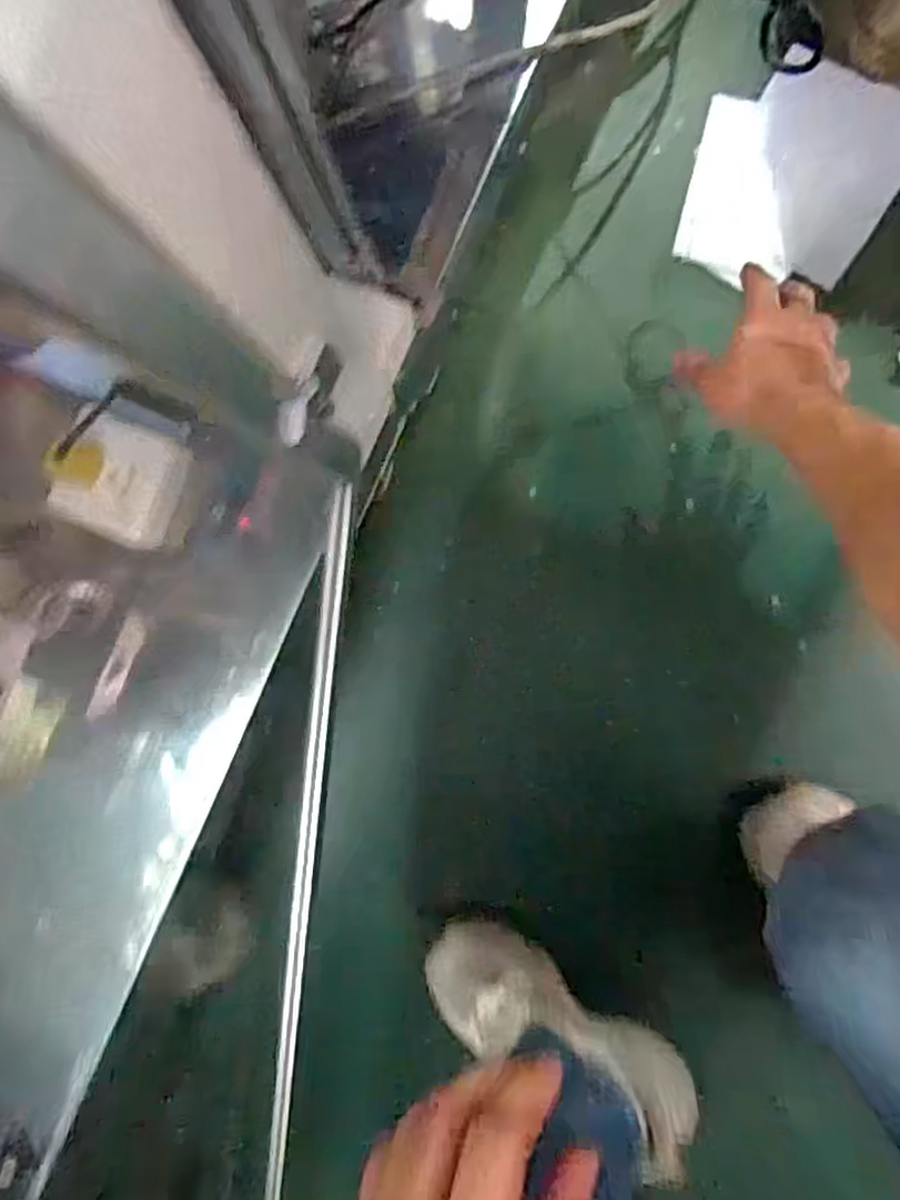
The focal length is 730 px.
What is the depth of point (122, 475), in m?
0.560
